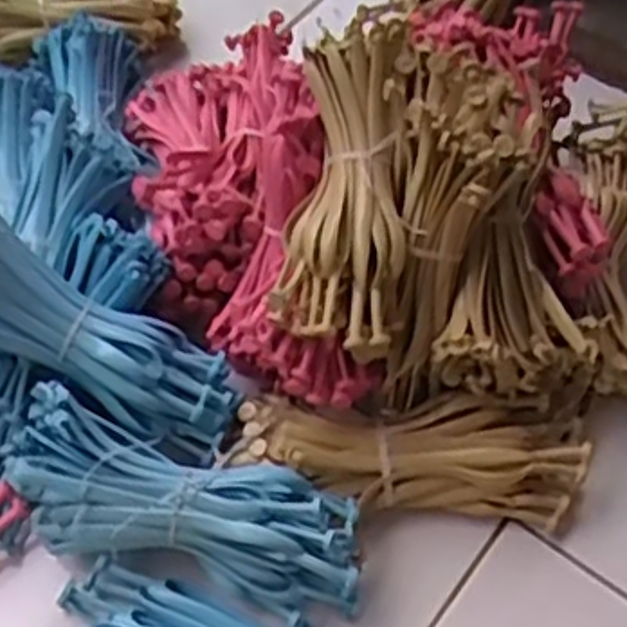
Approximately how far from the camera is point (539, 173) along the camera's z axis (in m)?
0.639

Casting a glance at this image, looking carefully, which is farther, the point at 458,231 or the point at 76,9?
the point at 76,9

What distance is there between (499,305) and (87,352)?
25.4 centimetres

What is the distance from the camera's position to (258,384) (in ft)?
2.321

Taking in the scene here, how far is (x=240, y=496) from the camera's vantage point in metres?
0.606

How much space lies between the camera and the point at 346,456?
2.113ft

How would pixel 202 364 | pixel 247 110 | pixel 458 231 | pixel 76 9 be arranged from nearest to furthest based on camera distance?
pixel 458 231, pixel 202 364, pixel 247 110, pixel 76 9

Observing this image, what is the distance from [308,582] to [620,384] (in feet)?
0.756

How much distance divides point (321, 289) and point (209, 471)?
0.133 metres

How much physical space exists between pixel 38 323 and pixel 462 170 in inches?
10.69

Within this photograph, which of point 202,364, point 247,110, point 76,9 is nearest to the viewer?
point 202,364

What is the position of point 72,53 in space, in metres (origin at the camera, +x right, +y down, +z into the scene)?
(-0.193, -0.208, 0.809)

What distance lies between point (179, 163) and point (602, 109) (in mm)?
315

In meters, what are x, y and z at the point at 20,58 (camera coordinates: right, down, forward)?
(-0.248, -0.216, 0.856)

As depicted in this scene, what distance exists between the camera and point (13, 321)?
625 millimetres

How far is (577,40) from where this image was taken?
2.576 ft

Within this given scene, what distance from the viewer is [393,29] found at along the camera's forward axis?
616 millimetres

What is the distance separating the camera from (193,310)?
701 mm

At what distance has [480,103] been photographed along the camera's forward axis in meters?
0.601

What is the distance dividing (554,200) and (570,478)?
0.172m

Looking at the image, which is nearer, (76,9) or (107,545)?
(107,545)

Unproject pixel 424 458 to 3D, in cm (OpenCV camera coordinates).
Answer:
(6.8, 8.9, 63.9)

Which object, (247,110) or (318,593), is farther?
(247,110)
